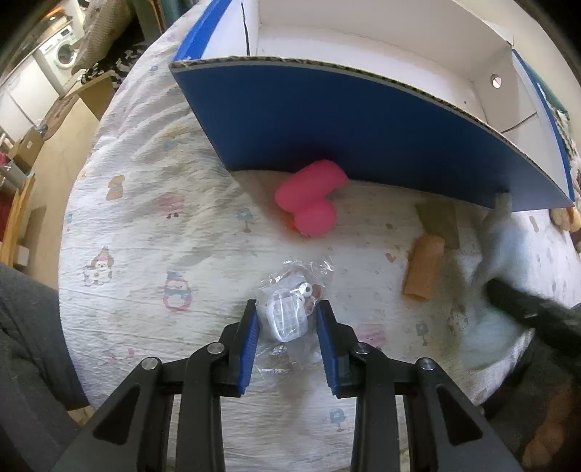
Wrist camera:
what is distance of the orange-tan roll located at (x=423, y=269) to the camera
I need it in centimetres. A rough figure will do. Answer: 14 centimetres
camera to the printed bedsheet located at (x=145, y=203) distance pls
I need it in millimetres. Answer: 146 millimetres
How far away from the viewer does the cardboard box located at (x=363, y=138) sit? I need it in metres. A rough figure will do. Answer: 0.10 metres
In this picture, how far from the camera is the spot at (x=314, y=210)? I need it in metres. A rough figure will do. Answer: 0.14 metres
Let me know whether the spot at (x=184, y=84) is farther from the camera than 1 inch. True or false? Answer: true
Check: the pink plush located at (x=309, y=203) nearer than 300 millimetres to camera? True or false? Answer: true
